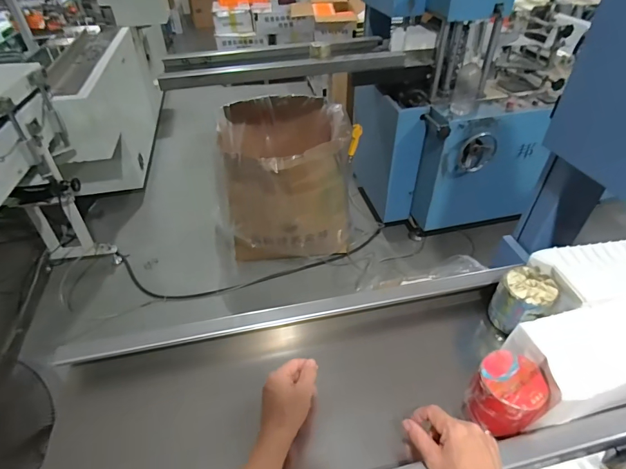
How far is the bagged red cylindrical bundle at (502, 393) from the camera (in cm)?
53.1
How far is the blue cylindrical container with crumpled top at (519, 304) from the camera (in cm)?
65.5
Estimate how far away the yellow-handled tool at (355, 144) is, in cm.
173.6
